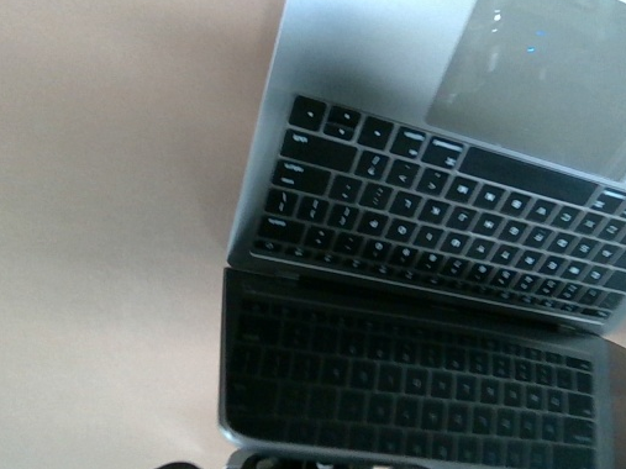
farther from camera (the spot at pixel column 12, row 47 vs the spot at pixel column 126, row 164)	The spot at pixel column 126, row 164.
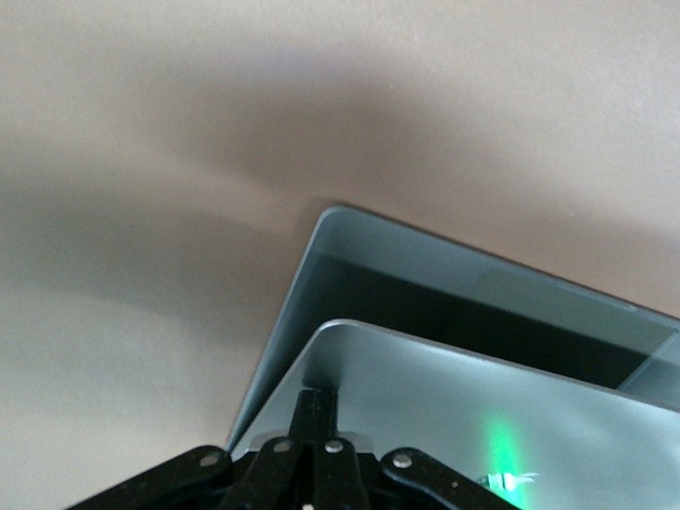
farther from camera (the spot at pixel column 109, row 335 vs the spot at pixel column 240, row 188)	The spot at pixel column 109, row 335.
